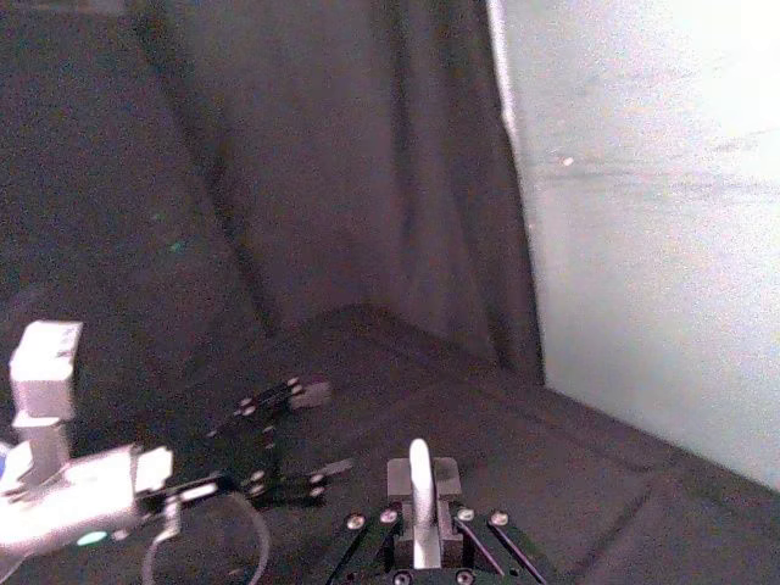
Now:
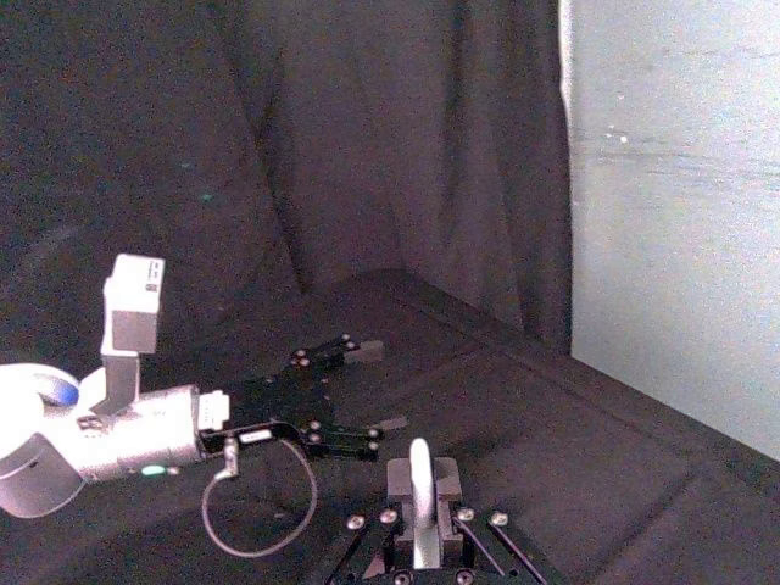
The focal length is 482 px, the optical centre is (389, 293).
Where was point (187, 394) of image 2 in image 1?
[125, 455]
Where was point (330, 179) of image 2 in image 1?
[288, 222]
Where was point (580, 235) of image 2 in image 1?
[540, 257]
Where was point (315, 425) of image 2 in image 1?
[256, 476]
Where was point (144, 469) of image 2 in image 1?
[82, 539]
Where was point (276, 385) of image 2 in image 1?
[217, 438]
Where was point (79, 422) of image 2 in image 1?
[8, 495]
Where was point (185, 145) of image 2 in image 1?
[138, 200]
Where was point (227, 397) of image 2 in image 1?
[170, 454]
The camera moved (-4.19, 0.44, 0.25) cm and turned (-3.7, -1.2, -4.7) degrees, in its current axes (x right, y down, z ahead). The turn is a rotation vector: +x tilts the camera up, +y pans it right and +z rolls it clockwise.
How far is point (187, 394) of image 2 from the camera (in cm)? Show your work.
Match in image 1: (125, 455)
Lens distortion: small
Without the rotation = (125, 455) rotated by (3.7, 1.2, 4.7) degrees = (132, 399)
Disparity in x = 132 - 187 = -55 px
Pixels from centre = 132 - 389 = -257 px
Depth = (focal length * move right - pixels from centre * move ahead) / disparity = (482 * (-4.19) - (-257) * 0.25) / (-55) = (-2019.58 - (-64.25)) / (-55) = -1955.33 / (-55) = 35.6 cm
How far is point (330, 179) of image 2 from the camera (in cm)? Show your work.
Match in image 1: (288, 222)
Lens distortion: small
Without the rotation = (288, 222) rotated by (3.7, 1.2, 4.7) degrees = (305, 183)
Disparity in x = 305 - 330 = -25 px
Pixels from centre = 305 - 389 = -84 px
Depth = (focal length * move right - pixels from centre * move ahead) / disparity = (482 * (-4.19) - (-84) * 0.25) / (-25) = (-2019.58 - (-21)) / (-25) = -1998.58 / (-25) = 79.9 cm
